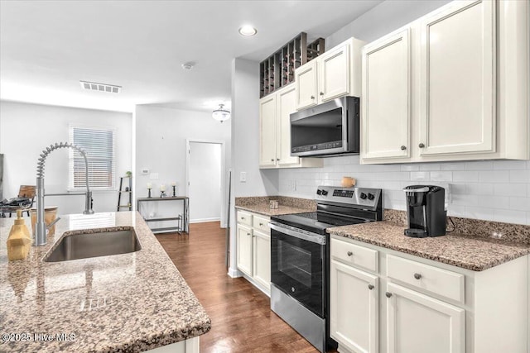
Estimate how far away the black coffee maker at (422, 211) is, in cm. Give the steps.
Edges: (425, 185), (425, 237)
True span ~ 31.4 cm
Span in pixels = 237 - 185 = 52 px
Focal length ~ 290 px
Depth = focal length * true span / span in pixels = 290 * 31.4 / 52 = 175.1 cm
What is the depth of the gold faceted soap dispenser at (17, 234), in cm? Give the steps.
Edges: (19, 208), (19, 260)
True span ~ 20.6 cm
Span in pixels = 260 - 208 = 52 px
Depth = focal length * true span / span in pixels = 290 * 20.6 / 52 = 114.9 cm
